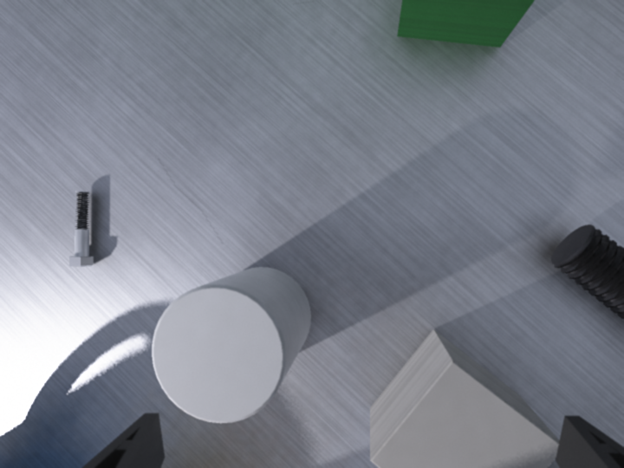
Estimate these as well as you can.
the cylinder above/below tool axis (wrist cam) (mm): up: 12
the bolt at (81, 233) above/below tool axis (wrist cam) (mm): up: 25
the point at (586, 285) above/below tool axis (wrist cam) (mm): up: 18
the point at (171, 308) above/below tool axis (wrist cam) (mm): up: 21
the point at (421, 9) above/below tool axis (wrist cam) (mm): up: 112
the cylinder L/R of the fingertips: left
